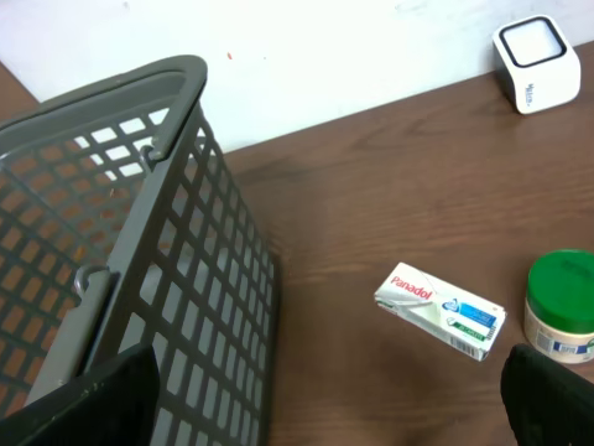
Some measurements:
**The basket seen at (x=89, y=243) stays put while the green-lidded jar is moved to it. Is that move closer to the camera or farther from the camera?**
farther

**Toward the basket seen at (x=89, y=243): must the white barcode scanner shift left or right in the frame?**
left

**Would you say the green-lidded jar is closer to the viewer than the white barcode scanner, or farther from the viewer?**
closer

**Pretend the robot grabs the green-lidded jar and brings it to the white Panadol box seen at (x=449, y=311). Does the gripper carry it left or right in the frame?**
left

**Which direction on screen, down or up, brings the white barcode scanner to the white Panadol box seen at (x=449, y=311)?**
down

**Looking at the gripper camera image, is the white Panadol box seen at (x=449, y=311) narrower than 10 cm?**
yep

